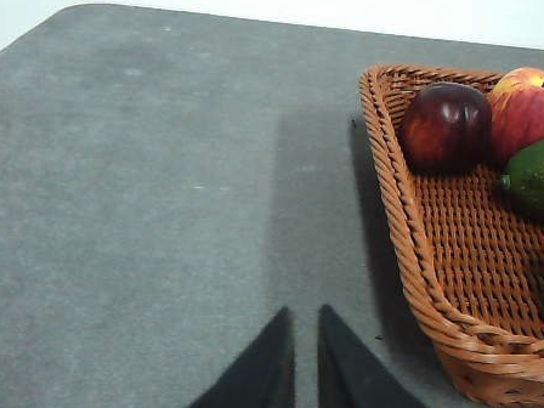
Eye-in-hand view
| the surface at (188, 73) z-depth | 21.3 inches. |
| measured distance the surface at (80, 406) to the surface at (61, 145) | 9.0 inches. |
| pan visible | False. |
